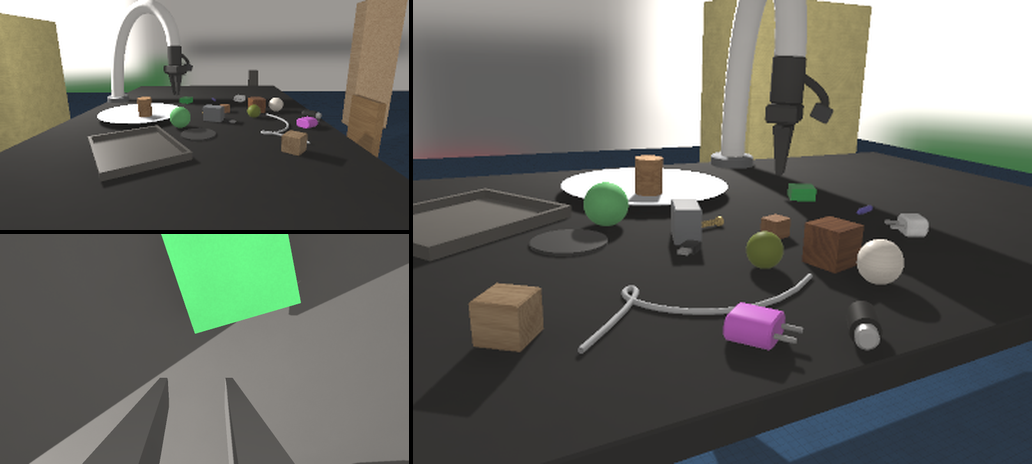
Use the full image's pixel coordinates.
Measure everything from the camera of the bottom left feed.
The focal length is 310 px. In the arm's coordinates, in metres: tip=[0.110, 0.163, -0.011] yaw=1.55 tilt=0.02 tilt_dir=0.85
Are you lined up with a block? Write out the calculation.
Block: pixel (232, 275)
Going straight down, the gripper lands at: (197, 350)
Gap right in the image ~ 0.012 m
Gap up in the image ~ 0.035 m
Image right, in the arm's axes = (cos(yaw), sin(yaw)) = (cos(1.55), sin(1.55)) = (0.021, 1.000)
Image up, in the arm's axes = (-sin(yaw), cos(yaw)) = (-1.000, 0.021)
Move = gap right * image right + gap up * image up = 0.012 * (0.021, 1.000) + 0.035 * (-1.000, 0.021) = (-0.035, 0.013) m
Goal = tip + move = (0.110, 0.163) + (-0.035, 0.013) = (0.075, 0.176) m
Distance to move = sqrt((-0.035)**2 + 0.013**2) = 0.037 m
Lined up (within 0.02 m)? 0.037 >= 0.02, so no
